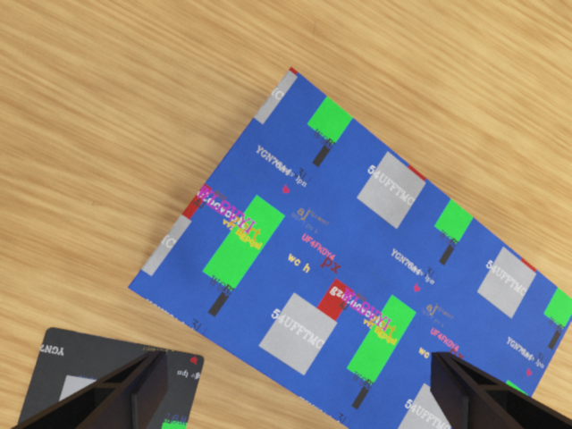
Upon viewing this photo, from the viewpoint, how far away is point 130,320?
0.751 ft

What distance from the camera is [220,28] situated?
24.4cm

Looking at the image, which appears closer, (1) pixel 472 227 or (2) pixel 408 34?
(1) pixel 472 227

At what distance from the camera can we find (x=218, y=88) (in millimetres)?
244

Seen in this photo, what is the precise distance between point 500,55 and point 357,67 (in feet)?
0.366

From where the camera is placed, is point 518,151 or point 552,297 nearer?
point 552,297

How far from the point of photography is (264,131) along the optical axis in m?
0.203

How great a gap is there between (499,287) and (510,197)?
89mm

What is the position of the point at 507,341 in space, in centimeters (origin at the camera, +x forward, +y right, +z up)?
(23.6, 12.7, -7.3)

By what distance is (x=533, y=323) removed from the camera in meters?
0.240

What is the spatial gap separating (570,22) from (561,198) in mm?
134

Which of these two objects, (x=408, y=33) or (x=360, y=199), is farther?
(x=408, y=33)

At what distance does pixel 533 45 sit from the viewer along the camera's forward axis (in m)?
0.301

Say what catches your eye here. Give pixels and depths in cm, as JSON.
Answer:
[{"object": "card", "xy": [96, 358], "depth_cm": 22.4}, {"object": "box", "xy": [348, 271], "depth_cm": 21.2}]

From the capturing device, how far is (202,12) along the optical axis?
24.2 centimetres

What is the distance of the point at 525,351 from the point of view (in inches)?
9.39

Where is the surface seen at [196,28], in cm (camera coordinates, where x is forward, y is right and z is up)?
(24.1, -5.3, 11.0)

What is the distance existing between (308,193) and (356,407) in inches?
4.47
